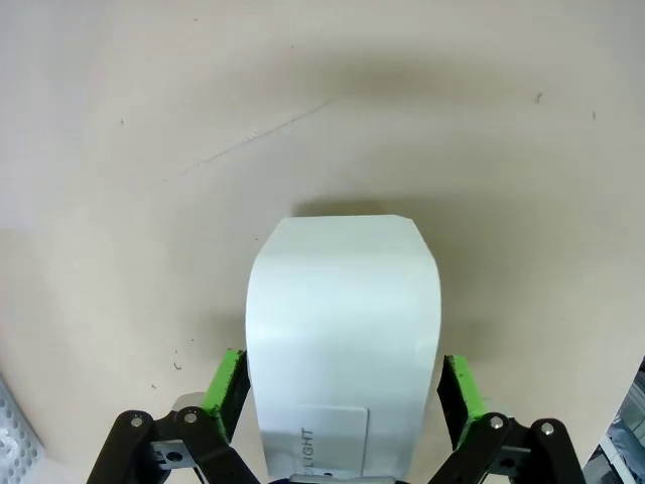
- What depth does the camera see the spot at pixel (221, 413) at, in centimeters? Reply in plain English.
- Looking through the camera, the spot at pixel (221, 413) is about 9.9 centimeters away.
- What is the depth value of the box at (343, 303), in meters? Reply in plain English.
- From where the picture was taken, the box at (343, 303) is about 0.083 meters away.
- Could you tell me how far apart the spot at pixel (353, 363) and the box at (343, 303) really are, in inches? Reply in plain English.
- distance from the spot at pixel (353, 363) to the box at (343, 303) is roughly 0.6 inches
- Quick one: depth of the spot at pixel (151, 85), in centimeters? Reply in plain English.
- From the viewpoint of this photo, the spot at pixel (151, 85) is 12.9 centimeters away.
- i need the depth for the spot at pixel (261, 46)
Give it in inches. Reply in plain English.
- The spot at pixel (261, 46) lies at roughly 4.9 inches from the camera.
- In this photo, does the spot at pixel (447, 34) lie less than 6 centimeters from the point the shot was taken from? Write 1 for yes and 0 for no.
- 0
